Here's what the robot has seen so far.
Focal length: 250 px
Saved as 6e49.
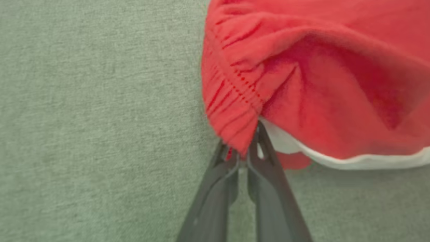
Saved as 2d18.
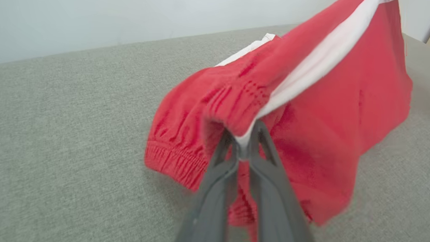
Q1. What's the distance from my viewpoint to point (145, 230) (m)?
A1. 0.169

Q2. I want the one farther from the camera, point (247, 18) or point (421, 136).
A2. point (247, 18)

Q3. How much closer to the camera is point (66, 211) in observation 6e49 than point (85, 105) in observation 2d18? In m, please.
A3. 0.129

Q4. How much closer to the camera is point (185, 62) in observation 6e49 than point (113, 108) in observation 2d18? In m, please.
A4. 0.092

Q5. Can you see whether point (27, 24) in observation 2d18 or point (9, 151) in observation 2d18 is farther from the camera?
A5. point (27, 24) in observation 2d18

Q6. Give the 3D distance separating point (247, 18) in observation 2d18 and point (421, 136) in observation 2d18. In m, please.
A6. 0.463

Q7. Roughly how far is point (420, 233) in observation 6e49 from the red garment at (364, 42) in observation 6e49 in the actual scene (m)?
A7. 0.108

